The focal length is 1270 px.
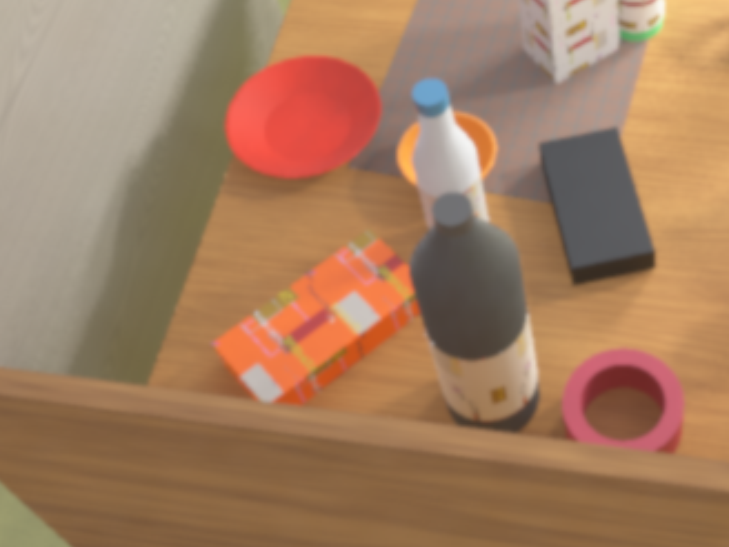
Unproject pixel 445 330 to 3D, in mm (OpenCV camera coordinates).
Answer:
(64, 45, 1008)

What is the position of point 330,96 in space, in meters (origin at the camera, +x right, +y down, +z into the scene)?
(-0.037, -0.195, 1.418)

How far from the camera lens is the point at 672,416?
43.11 inches

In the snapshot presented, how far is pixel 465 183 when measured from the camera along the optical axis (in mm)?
1173

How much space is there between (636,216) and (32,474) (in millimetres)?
594

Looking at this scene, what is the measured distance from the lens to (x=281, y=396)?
1.192 metres

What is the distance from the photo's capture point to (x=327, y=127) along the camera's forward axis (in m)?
1.395

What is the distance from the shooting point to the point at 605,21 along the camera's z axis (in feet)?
4.397

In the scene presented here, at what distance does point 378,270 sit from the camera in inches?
48.96

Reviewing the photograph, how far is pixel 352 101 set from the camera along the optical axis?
1.404 meters

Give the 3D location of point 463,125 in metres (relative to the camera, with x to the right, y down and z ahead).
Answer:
(0.104, -0.156, 1.338)

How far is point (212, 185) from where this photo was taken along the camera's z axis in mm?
1690

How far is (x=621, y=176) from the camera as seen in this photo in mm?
1256
